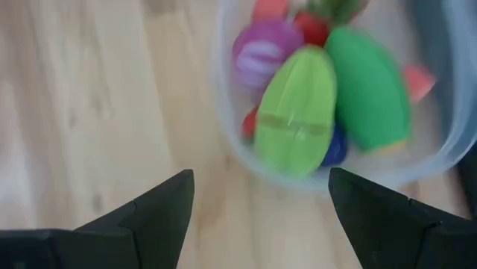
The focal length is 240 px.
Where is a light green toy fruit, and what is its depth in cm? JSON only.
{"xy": [295, 118], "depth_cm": 14.1}
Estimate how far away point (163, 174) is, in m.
0.21
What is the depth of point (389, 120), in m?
0.15
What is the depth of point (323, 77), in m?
0.14
